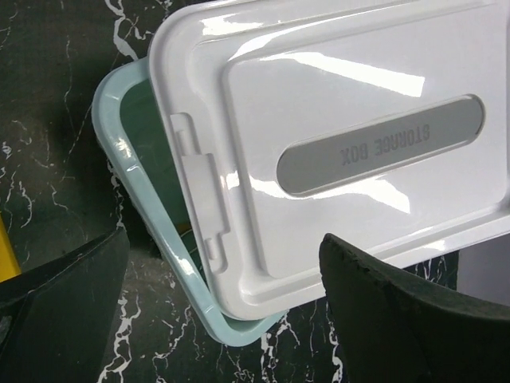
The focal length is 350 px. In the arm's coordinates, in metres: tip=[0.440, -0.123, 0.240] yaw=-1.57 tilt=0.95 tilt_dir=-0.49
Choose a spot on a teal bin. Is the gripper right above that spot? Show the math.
Teal bin: at (126, 115)
Where the gripper would land: (156, 215)
Offset right in the picture ≈ -0.013 m
Offset up in the picture ≈ 0.062 m
Picture right, in the arm's axes = (cos(yaw), sin(yaw)) = (cos(-1.57), sin(-1.57)) = (0.001, -1.000)
Picture up, in the arm's axes = (-sin(yaw), cos(yaw)) = (1.000, 0.001)
Move = offset right × picture right + offset up × picture up = -0.013 × (0.001, -1.000) + 0.062 × (1.000, 0.001) = (0.062, 0.013) m
Target = tip + move = (0.440, -0.123) + (0.062, 0.013) = (0.502, -0.110) m
Length of the move = √(0.062² + 0.013²) = 0.063 m
Lined up (within 0.02 m)? 0.063 ≥ 0.02, so no
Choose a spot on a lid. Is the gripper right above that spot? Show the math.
Lid: at (348, 108)
Where the gripper would land: (156, 215)
Offset right in the picture ≈ 0.111 m
Offset up in the picture ≈ 0.068 m
Picture right, in the arm's axes = (cos(yaw), sin(yaw)) = (cos(-1.57), sin(-1.57)) = (0.001, -1.000)
Picture up, in the arm's axes = (-sin(yaw), cos(yaw)) = (1.000, 0.001)
Move = offset right × picture right + offset up × picture up = 0.111 × (0.001, -1.000) + 0.068 × (1.000, 0.001) = (0.068, -0.111) m
Target = tip + move = (0.440, -0.123) + (0.068, -0.111) = (0.508, -0.234) m
Length of the move = √(0.068² + (-0.111)²) = 0.130 m
Lined up (within 0.02 m)? 0.130 ≥ 0.02, so no
